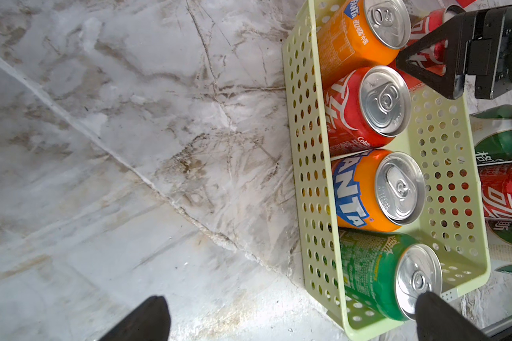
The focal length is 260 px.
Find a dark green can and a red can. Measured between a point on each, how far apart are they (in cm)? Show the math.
Dark green can: pixel (390, 267), depth: about 19.3 cm
Red can: pixel (368, 102), depth: about 19.9 cm
Gap in the image plane: about 11.8 cm
Depth gap = 19.9 - 19.3 = 0.6 cm
Distance = sqrt(gap in the image plane^2 + depth gap^2) = sqrt(11.8^2 + 0.6^2) = 11.8 cm
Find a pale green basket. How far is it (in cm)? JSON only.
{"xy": [436, 139], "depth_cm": 34.3}
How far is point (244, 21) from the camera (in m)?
0.28
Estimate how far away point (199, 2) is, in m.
0.27
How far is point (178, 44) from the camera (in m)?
0.25
